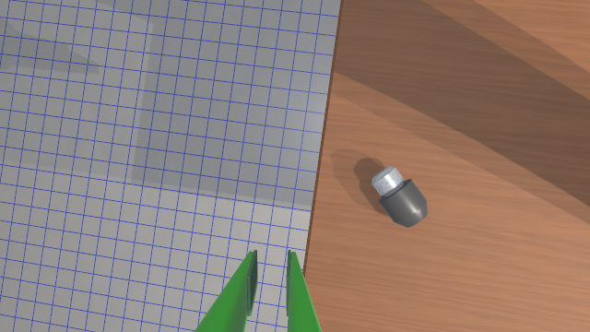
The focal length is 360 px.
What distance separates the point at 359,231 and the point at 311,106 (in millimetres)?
695

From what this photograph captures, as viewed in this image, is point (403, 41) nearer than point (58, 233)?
Yes

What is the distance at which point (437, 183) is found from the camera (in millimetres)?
231

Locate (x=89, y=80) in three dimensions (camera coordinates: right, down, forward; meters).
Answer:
(-0.539, -0.224, 0.949)

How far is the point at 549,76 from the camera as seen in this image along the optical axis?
0.227 m

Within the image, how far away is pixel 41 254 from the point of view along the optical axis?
0.950 m

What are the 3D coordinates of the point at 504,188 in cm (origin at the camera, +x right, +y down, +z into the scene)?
(13.2, 1.4, 22.8)

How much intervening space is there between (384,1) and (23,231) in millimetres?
1097

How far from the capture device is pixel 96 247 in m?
0.939

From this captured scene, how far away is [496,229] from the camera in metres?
0.228

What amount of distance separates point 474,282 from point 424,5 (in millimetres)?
180

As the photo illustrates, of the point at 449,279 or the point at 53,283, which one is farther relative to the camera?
the point at 53,283

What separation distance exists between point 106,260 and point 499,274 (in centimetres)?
95.7

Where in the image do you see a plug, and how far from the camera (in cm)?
(400, 197), 20.9 cm

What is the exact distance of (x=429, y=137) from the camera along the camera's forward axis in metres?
0.232

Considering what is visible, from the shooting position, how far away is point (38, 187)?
3.133ft

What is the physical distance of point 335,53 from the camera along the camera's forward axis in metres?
0.239
